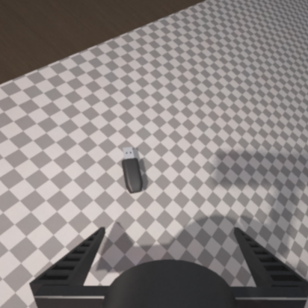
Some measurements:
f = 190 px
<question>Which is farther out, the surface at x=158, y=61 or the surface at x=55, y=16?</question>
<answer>The surface at x=55, y=16.</answer>
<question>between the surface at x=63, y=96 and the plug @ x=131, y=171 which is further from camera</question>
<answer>The surface at x=63, y=96.</answer>
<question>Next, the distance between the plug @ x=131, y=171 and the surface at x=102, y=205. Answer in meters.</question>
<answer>About 0.036 metres.</answer>
